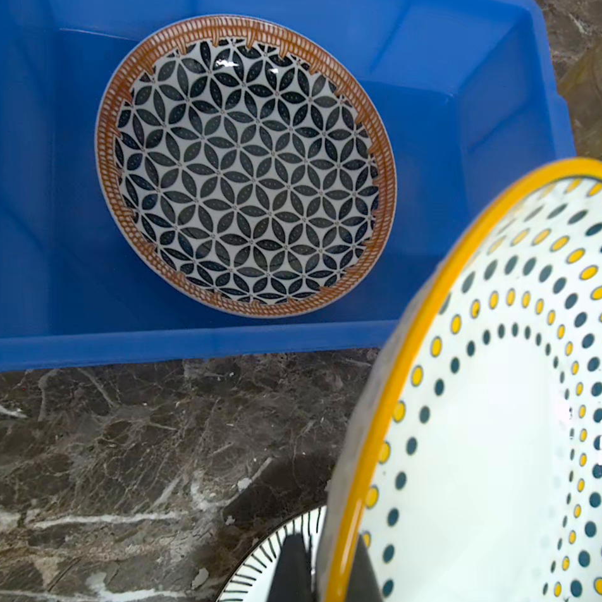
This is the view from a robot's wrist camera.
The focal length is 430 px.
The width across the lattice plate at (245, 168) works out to 200 millimeters.
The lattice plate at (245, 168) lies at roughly 315 millimeters from the camera.
